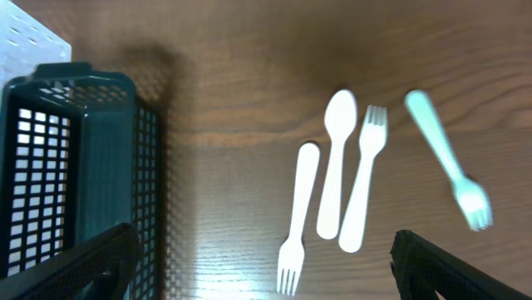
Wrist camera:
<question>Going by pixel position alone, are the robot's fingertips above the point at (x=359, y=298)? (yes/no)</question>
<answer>yes</answer>
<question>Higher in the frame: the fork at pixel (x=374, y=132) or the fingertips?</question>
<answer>the fork at pixel (x=374, y=132)</answer>
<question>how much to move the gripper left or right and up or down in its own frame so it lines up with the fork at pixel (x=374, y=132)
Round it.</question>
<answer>right by 12 centimeters / down by 3 centimeters</answer>
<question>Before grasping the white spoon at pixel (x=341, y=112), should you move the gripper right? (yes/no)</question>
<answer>yes</answer>
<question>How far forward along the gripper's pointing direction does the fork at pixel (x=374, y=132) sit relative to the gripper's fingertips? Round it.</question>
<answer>20 centimeters</answer>
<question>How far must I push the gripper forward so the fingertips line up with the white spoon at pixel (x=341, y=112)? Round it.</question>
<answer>22 centimeters</answer>
